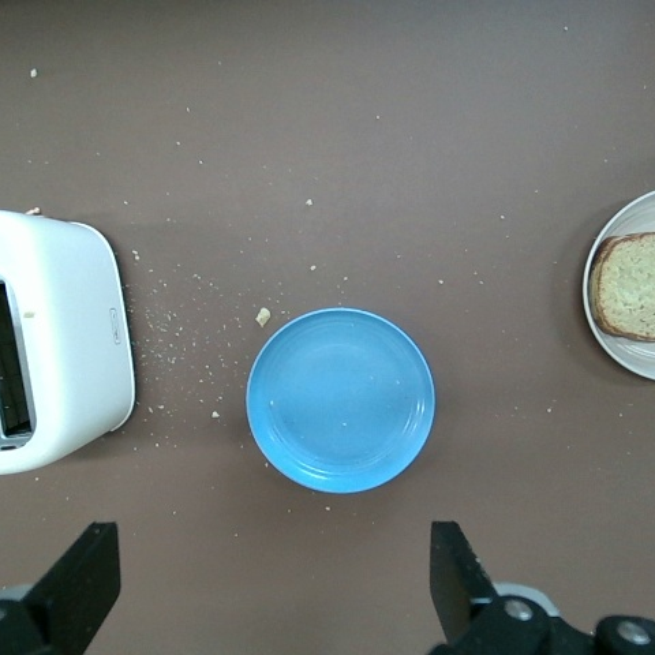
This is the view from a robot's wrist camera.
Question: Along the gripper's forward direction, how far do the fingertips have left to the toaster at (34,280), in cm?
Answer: 26.7 cm

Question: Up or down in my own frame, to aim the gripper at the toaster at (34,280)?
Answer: up

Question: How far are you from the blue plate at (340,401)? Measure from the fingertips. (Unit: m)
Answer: 0.411 m

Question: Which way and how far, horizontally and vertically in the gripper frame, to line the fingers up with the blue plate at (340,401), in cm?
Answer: 4.2 cm right and 4.8 cm down

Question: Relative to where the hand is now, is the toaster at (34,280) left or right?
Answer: left

